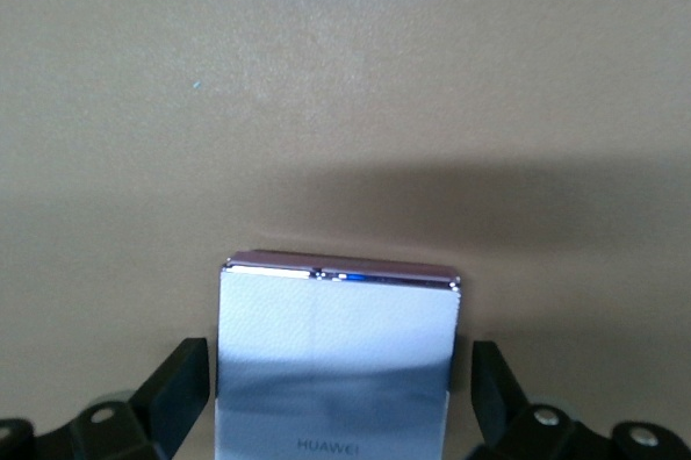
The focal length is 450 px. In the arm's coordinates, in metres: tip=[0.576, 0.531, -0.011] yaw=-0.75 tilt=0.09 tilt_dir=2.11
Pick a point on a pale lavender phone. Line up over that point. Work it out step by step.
Pale lavender phone: pixel (337, 356)
Going straight down, the gripper lands at: (344, 352)
Offset right in the picture ≈ 0.002 m
Offset up in the picture ≈ 0.011 m
Picture right, in the arm's axes = (cos(yaw), sin(yaw)) = (cos(-0.75), sin(-0.75)) = (0.732, -0.682)
Picture up, in the arm's axes = (-sin(yaw), cos(yaw)) = (0.682, 0.732)
Move = offset right × picture right + offset up × picture up = 0.002 × (0.732, -0.682) + 0.011 × (0.682, 0.732) = (0.009, 0.007) m
Goal = tip + move = (0.576, 0.531) + (0.009, 0.007) = (0.585, 0.538) m
Distance to move = √(0.009² + 0.007²) = 0.011 m
Already lined up (within 0.02 m)? 0.011 < 0.02, so yes
